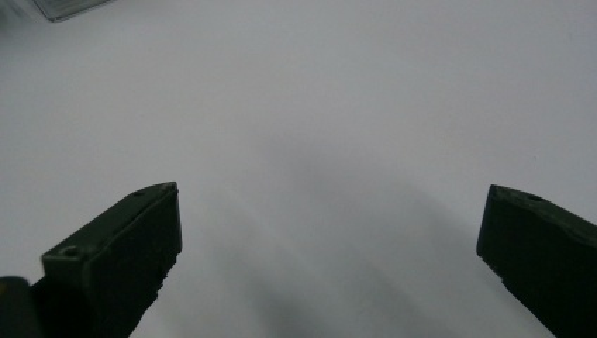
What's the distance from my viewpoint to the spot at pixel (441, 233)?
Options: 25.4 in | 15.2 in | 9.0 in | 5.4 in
5.4 in
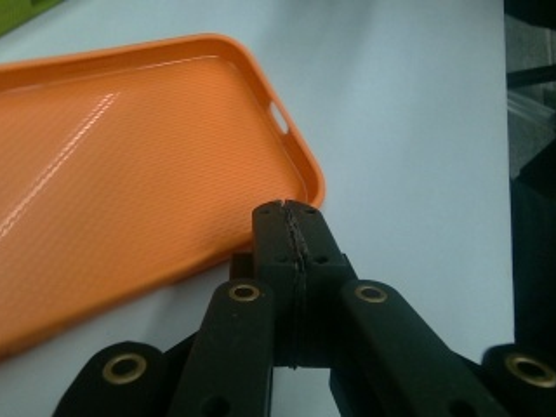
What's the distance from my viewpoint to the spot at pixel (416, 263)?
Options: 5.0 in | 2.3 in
5.0 in
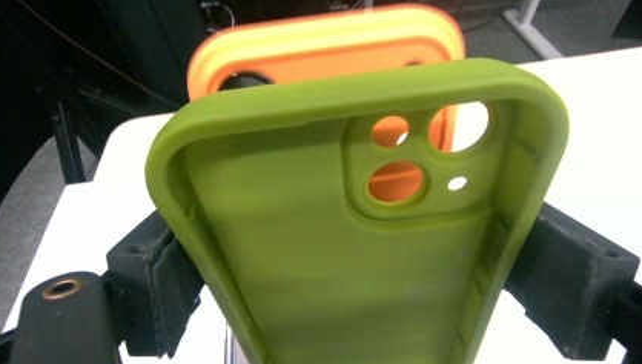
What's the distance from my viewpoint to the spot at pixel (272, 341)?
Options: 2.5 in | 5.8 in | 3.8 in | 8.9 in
3.8 in
